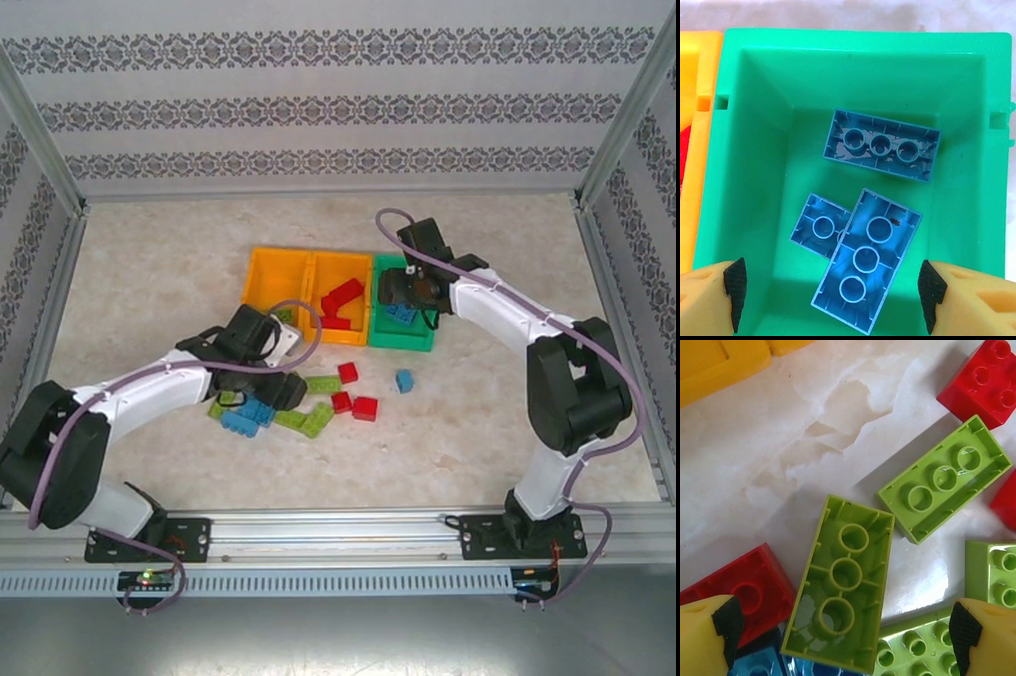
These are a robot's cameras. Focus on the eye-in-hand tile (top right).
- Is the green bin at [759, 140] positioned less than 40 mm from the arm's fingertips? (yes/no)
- no
